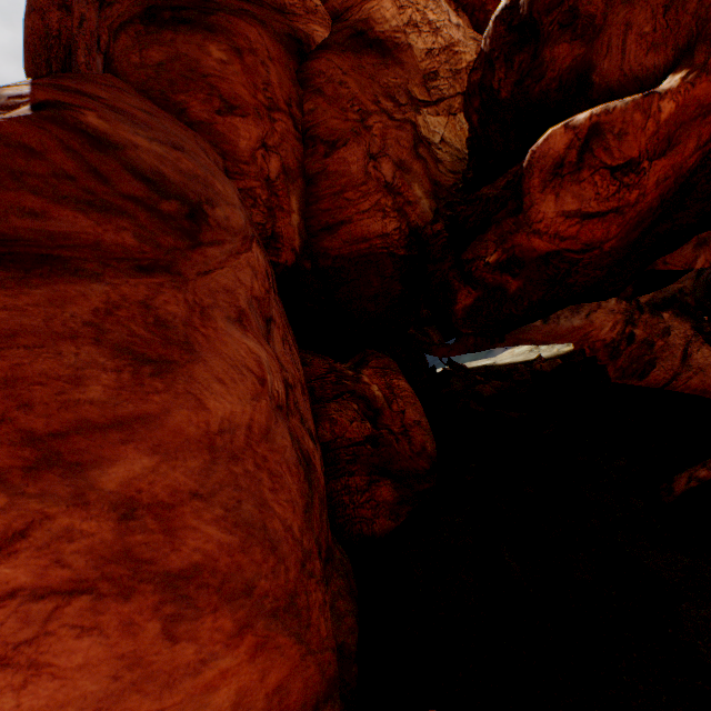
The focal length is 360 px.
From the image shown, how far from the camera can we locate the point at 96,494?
5898 millimetres

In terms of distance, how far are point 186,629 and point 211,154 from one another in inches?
540

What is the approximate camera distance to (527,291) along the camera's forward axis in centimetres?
1281

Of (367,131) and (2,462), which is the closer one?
(2,462)

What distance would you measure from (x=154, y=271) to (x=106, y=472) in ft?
14.9

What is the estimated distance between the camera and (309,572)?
26.4 feet

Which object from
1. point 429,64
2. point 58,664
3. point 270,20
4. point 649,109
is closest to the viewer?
point 58,664

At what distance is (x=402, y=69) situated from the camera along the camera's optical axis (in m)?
17.0

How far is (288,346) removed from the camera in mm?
12773

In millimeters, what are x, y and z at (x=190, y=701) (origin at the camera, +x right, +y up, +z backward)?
(-2609, -5472, -5621)

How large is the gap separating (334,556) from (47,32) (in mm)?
30896

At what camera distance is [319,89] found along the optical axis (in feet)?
50.3

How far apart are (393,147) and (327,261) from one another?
593cm

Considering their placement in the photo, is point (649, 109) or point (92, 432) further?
point (649, 109)

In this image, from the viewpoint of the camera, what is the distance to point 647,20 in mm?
8453

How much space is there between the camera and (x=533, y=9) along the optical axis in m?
10.7

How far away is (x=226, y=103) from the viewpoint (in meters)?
13.5

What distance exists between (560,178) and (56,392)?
12549 mm

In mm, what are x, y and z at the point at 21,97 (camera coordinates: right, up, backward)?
(-8217, 6357, -8750)

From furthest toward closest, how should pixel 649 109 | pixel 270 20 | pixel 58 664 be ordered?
pixel 270 20 > pixel 649 109 > pixel 58 664

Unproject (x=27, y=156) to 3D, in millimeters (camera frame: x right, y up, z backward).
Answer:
(-6886, 4183, -7457)

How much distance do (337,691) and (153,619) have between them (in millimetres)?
4532

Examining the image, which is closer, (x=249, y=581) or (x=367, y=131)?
(x=249, y=581)
